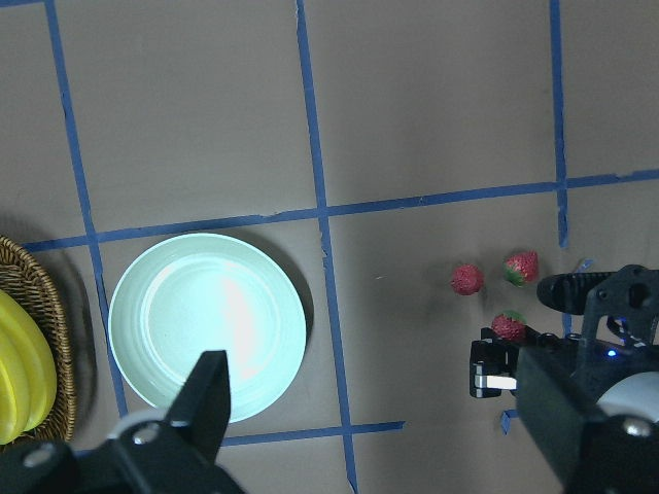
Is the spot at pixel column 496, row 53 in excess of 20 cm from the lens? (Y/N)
Y
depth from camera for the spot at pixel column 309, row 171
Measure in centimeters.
47.8
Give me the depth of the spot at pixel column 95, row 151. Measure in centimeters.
47.9
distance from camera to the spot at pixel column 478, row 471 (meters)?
0.523
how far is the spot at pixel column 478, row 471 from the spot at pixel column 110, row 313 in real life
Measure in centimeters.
42.1
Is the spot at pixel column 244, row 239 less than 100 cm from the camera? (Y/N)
Y
